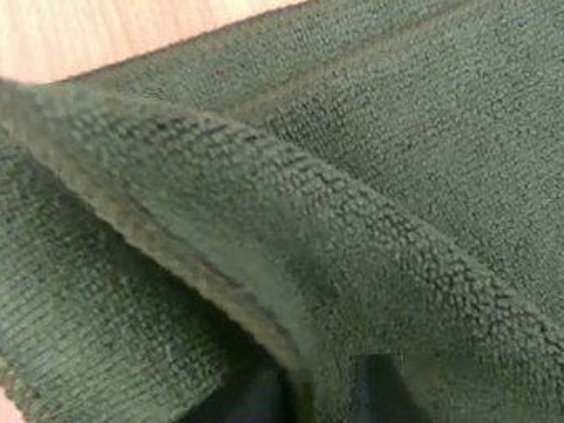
> how far away is the surface at (224, 90) from the camera in this shot
A) 80 mm
B) 40 mm
C) 162 mm
C
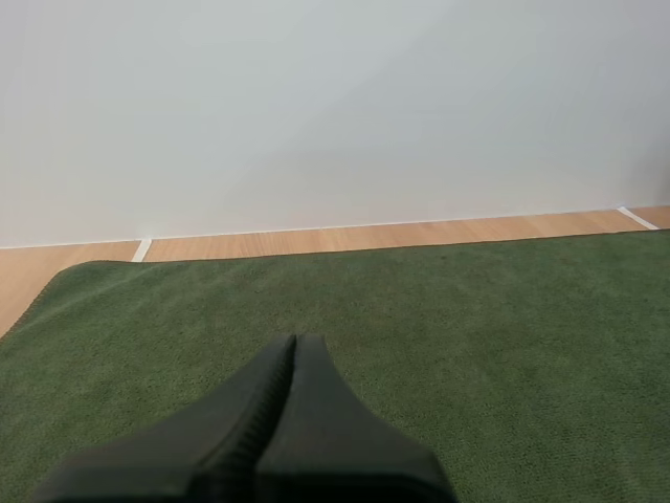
> how far away is the towel at pixel (470, 314) from the camera in this shot
A) 163 mm
B) 350 mm
B
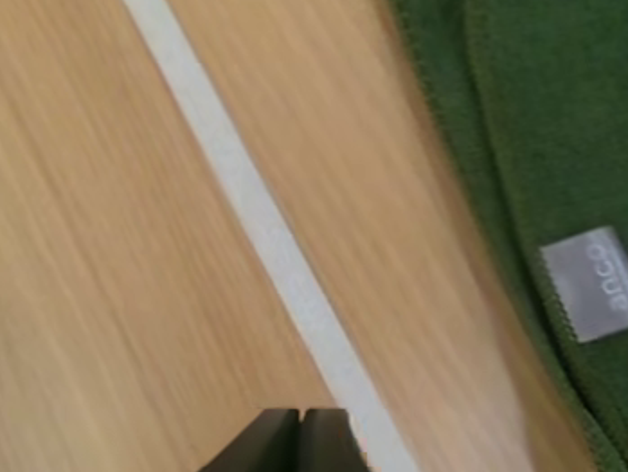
> how far away is the surface at (20, 294) from the camera in this shot
A) 215 mm
B) 57 mm
C) 138 mm
D) 89 mm
A
